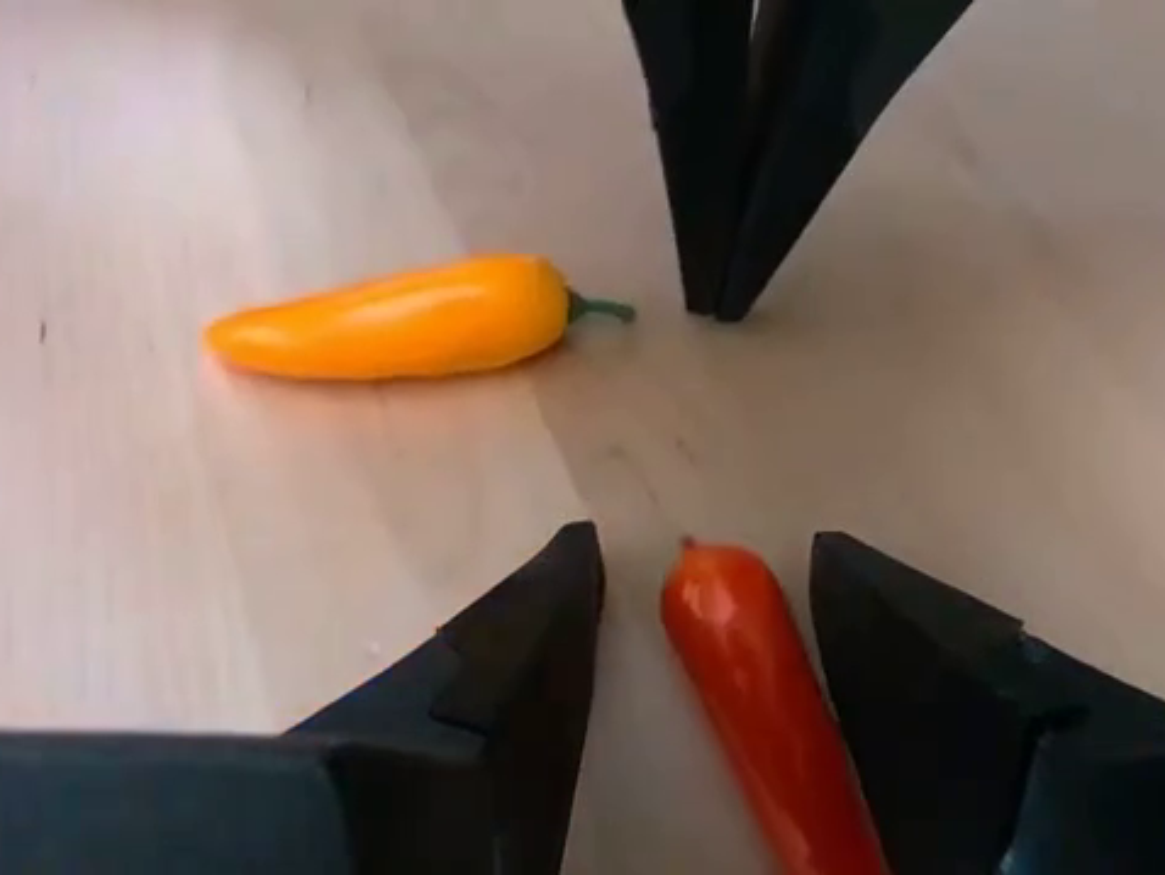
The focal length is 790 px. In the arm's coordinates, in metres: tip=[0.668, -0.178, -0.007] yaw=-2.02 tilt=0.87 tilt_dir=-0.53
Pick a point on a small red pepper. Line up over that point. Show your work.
Small red pepper: pixel (761, 710)
Going straight down, the gripper lands at: (705, 584)
Error right in the image ≈ 0.005 m
Error up in the image ≈ -0.018 m
Image right, in the arm's axes = (cos(yaw), sin(yaw)) = (cos(-2.02), sin(-2.02)) = (-0.434, -0.901)
Image up, in the arm's axes = (-sin(yaw), cos(yaw)) = (0.901, -0.434)
Move = error right * image right + error up * image up = 0.005 * (-0.434, -0.901) + (-0.018) * (0.901, -0.434) = (-0.018, 0.003) m
New position = tip + move = (0.668, -0.178) + (-0.018, 0.003) = (0.650, -0.175) m
Distance to move = sqrt((-0.018)^2 + 0.003^2) = 0.018 m
Lined up before the move (within 0.02 m)? 0.018 < 0.02, so yes
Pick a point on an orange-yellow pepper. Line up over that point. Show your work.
Orange-yellow pepper: pixel (396, 320)
Going straight down, the gripper lands at: (705, 584)
Error right in the image ≈ -0.044 m
Error up in the image ≈ 0.034 m
Image right, in the arm's axes = (cos(yaw), sin(yaw)) = (cos(-2.02), sin(-2.02)) = (-0.434, -0.901)
Image up, in the arm's axes = (-sin(yaw), cos(yaw)) = (0.901, -0.434)
Move = error right * image right + error up * image up = -0.044 * (-0.434, -0.901) + 0.034 * (0.901, -0.434) = (0.050, 0.025) m
New position = tip + move = (0.668, -0.178) + (0.050, 0.025) = (0.718, -0.153) m
Distance to move = sqrt(0.050^2 + 0.025^2) = 0.056 m
Lined up before the move (within 0.02 m)? 0.056 >= 0.02, so no
